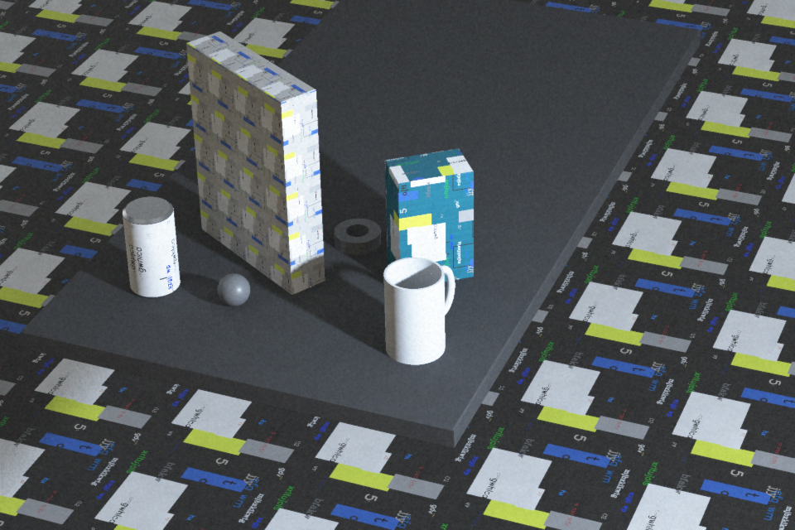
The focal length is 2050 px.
What's the real length of the mug at pixel [416, 309], longest dimension (m)?
Answer:
0.13 m
To grasp the ball at pixel [233, 290], what opening width is needed (m)?
Answer:
0.04 m
The mug at pixel [416, 309] less wide than 0.1 m? Answer yes or no.
Answer:
yes
How far should the jaws open to grab the roll of tape at pixel [354, 243] (m)?
Answer:
0.06 m
If I drew a straight line from the box at pixel [257, 161] to the roll of tape at pixel [354, 243], how long would it be (m)?
Answer:
0.20 m
